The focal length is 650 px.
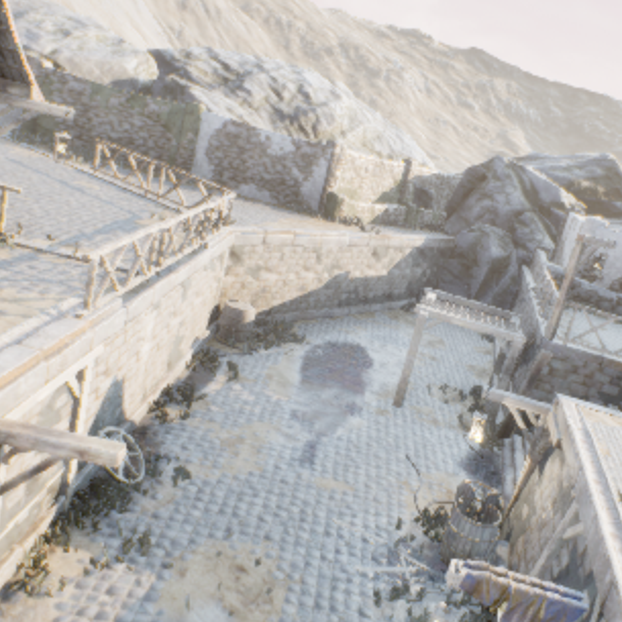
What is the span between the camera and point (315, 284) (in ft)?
82.0

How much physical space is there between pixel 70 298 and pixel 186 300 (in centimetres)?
541

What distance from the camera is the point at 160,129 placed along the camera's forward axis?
94.8ft

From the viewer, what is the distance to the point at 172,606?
399 inches

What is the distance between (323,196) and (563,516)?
817 inches

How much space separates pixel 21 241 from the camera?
47.9ft

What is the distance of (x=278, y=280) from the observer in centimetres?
2336

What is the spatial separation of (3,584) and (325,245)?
54.3ft

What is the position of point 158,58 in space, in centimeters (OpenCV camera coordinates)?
(-764, -1328, 3629)

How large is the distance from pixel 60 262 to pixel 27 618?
6893mm

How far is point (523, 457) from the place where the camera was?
16481 mm

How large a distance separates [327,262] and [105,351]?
13.9m

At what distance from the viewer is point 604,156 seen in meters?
37.3

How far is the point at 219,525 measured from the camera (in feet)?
40.0

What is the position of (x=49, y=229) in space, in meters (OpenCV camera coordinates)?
(-5.79, -1.87, 16.30)

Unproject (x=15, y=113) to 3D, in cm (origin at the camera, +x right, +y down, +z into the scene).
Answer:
(-1175, -813, 2944)

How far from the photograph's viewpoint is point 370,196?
3142 cm

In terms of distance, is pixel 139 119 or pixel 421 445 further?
pixel 139 119

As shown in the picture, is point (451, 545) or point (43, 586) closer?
point (43, 586)

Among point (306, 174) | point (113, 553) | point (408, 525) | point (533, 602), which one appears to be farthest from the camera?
point (306, 174)

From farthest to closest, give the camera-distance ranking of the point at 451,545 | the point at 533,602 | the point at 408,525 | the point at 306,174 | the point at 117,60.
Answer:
the point at 117,60 > the point at 306,174 > the point at 408,525 > the point at 451,545 > the point at 533,602

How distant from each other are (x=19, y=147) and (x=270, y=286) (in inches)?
445
